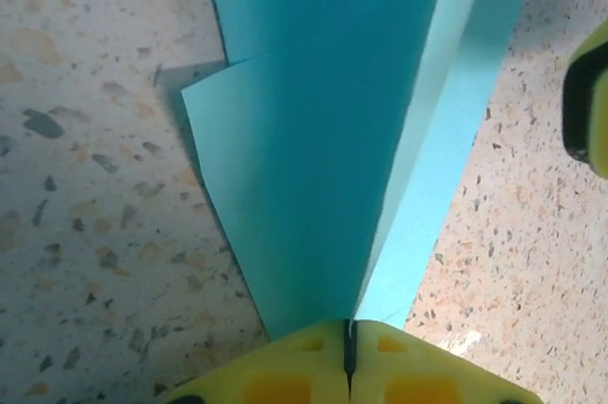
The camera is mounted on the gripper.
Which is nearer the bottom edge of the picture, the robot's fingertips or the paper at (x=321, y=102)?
the robot's fingertips
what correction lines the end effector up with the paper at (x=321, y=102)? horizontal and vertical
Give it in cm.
0.6 centimetres left, then 4.3 centimetres up
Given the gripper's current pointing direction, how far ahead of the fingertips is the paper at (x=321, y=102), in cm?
2.3 centimetres
